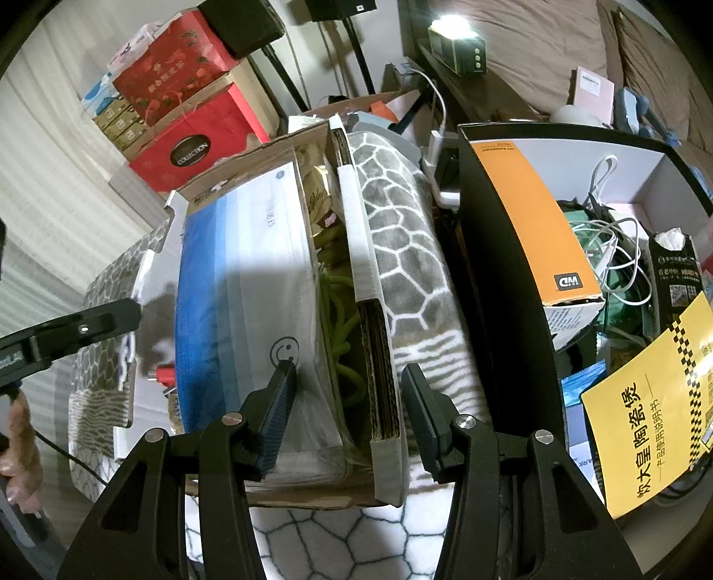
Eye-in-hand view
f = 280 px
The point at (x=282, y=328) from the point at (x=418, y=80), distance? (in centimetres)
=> About 74.5 cm
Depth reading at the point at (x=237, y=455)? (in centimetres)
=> About 6.4 cm
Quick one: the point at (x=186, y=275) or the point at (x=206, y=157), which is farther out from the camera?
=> The point at (x=206, y=157)
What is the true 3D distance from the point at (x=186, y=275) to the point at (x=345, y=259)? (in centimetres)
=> About 11.0 cm
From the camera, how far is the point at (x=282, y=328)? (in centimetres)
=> About 13.0 cm
